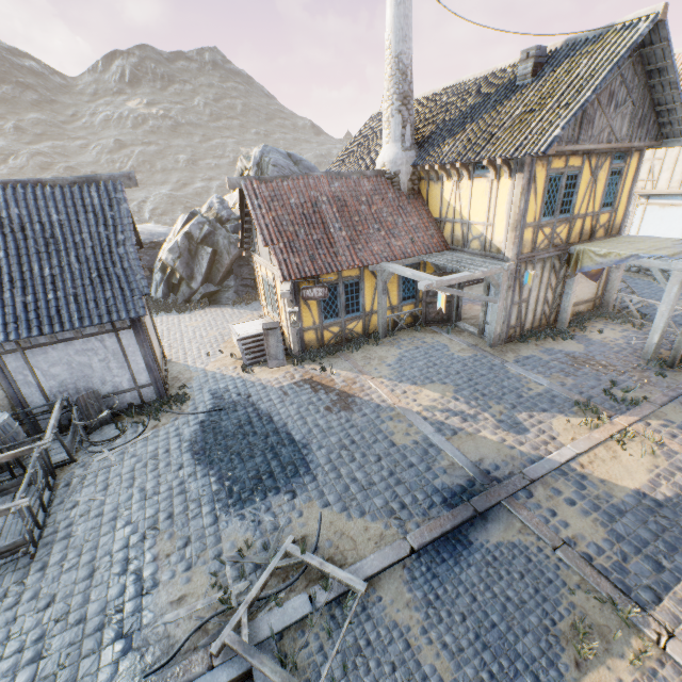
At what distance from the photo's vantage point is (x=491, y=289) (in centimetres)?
1158

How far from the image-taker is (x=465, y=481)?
6.85 m

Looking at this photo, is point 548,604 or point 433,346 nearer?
point 548,604

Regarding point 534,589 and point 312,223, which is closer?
point 534,589

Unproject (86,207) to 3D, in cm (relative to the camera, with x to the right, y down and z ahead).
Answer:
(-641, -337, 860)

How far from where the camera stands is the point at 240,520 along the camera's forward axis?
6.38 metres

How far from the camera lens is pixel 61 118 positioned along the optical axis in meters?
68.9

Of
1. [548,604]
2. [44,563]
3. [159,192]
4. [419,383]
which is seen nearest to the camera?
[548,604]

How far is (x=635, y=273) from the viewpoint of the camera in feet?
59.9

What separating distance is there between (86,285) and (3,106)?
3604 inches

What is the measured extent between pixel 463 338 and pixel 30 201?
1318cm

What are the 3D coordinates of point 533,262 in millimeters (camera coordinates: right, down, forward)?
(6240, -2541, 11062)

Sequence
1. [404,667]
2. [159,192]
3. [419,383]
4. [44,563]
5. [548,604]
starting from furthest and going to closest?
[159,192]
[419,383]
[44,563]
[548,604]
[404,667]

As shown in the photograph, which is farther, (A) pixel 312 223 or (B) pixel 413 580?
(A) pixel 312 223

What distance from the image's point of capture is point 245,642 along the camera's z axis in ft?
14.8

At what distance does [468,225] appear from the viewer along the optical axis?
38.5ft

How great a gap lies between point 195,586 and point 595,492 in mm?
7227

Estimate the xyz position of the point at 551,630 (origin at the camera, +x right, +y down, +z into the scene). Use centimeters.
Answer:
(284, 390, 460)

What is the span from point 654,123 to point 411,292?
360 inches

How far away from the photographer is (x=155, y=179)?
56188mm

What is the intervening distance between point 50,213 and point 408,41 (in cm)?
1214

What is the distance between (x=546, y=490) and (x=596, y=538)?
1.02m

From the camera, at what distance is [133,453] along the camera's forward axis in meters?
8.20
